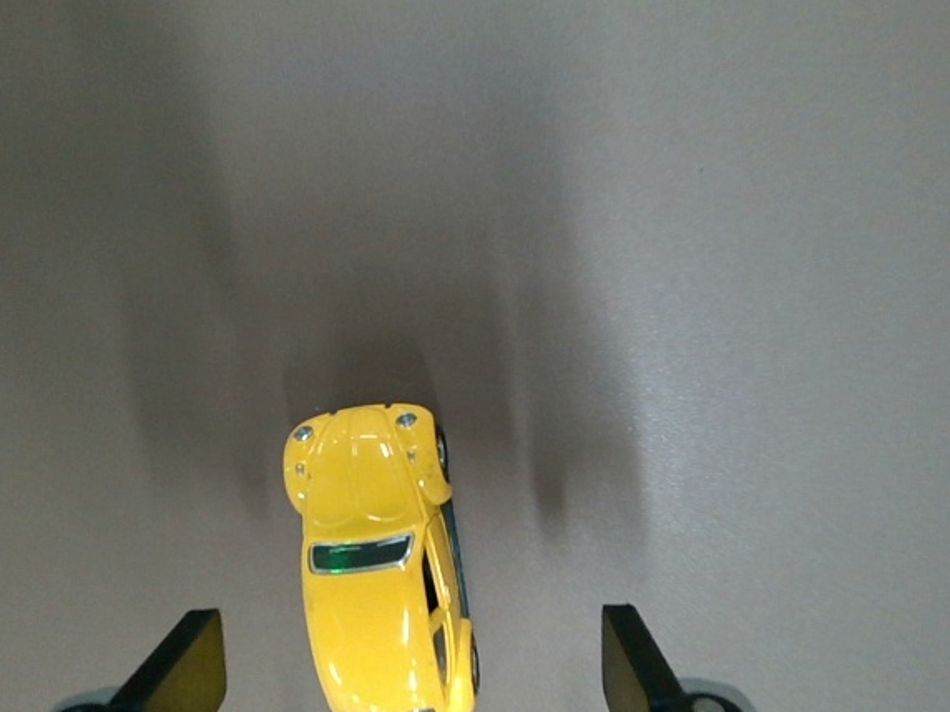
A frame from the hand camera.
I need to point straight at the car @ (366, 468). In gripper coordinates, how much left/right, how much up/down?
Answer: left 1.5 cm, then up 3.3 cm
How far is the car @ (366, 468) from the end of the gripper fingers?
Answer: ~4.2 cm
